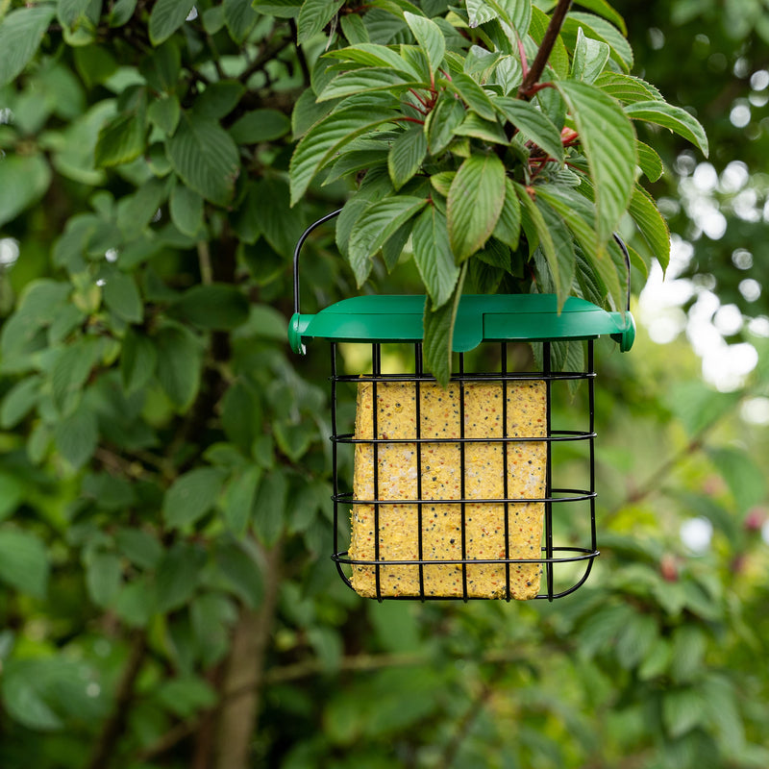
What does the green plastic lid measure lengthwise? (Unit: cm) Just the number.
17.9
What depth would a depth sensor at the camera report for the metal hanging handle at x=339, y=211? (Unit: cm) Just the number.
69.1
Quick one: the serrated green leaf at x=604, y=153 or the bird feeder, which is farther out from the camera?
bird feeder
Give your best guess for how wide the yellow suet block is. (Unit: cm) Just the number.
10.5
